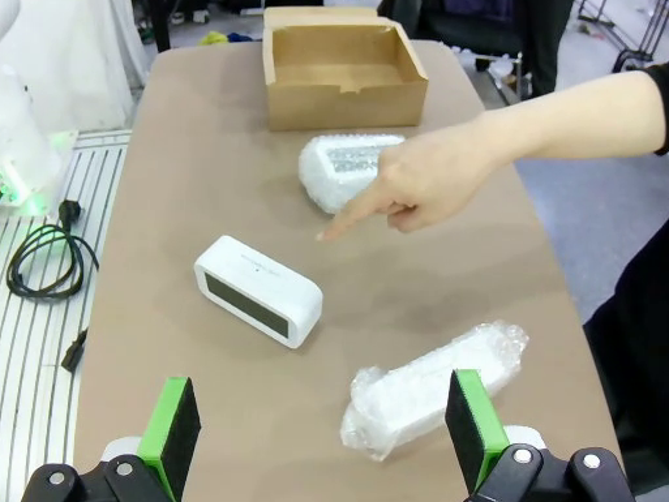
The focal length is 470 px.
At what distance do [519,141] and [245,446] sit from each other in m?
0.384

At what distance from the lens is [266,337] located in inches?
20.20

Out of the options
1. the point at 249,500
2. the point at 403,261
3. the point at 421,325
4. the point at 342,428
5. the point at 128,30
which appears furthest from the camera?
the point at 128,30

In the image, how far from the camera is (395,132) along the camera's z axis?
0.731 meters

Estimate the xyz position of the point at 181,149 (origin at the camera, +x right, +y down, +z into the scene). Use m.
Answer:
(-0.230, -0.154, 0.685)

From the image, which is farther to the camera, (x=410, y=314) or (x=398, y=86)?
(x=398, y=86)

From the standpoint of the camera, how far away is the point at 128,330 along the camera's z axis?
0.505 m

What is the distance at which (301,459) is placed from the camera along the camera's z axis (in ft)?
1.426

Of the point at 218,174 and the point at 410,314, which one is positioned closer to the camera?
the point at 410,314

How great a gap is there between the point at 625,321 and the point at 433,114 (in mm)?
453

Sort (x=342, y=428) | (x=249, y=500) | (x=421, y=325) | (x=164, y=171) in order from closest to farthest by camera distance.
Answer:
1. (x=249, y=500)
2. (x=342, y=428)
3. (x=421, y=325)
4. (x=164, y=171)

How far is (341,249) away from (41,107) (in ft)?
5.945

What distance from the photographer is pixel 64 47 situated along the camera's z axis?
5.062ft

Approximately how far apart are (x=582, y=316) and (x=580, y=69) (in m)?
1.992

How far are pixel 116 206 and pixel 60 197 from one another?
28.0cm

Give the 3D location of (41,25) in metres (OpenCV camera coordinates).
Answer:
(-1.117, -0.871, 1.434)

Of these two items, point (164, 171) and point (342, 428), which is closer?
point (342, 428)

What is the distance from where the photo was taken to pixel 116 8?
1.744m

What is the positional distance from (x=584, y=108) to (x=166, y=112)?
0.628m

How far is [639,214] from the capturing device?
2005 mm

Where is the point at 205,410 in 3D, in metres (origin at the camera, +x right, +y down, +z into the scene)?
(-0.131, 0.164, 0.458)

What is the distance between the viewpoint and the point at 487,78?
8.208 ft

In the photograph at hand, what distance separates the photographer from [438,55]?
890 millimetres
